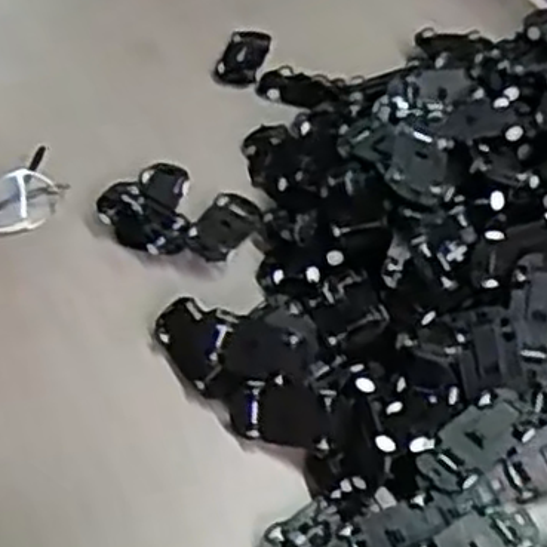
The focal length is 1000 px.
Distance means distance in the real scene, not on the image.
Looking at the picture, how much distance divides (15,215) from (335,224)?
8.19 inches

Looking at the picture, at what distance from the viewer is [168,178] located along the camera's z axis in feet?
2.082

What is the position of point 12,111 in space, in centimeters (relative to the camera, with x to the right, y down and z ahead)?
(-18.7, -11.6, 71.2)

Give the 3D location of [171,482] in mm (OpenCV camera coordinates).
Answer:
(-52, 108, 505)

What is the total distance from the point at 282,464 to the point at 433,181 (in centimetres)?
17.2

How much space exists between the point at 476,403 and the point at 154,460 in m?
0.166

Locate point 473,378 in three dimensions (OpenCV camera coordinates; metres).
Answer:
(0.100, 0.054, 0.521)

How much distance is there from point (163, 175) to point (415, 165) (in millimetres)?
163

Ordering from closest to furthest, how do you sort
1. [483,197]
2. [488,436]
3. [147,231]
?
[488,436], [483,197], [147,231]

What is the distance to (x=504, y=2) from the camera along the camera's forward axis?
846mm

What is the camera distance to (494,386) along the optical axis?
1.709 feet

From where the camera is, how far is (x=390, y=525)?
478 mm

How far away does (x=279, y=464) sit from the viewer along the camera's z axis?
51.0 centimetres

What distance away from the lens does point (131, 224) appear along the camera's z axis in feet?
2.010

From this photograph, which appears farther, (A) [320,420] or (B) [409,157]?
(B) [409,157]

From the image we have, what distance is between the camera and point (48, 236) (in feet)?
2.027

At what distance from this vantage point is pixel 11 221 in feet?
2.072

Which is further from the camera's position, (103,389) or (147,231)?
(147,231)

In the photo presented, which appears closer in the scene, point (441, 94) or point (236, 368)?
point (236, 368)

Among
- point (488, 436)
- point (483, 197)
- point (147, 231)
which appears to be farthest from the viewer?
point (147, 231)

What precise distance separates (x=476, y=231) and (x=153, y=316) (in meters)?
0.181

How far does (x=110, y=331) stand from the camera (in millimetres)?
569

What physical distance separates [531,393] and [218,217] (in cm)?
21.6
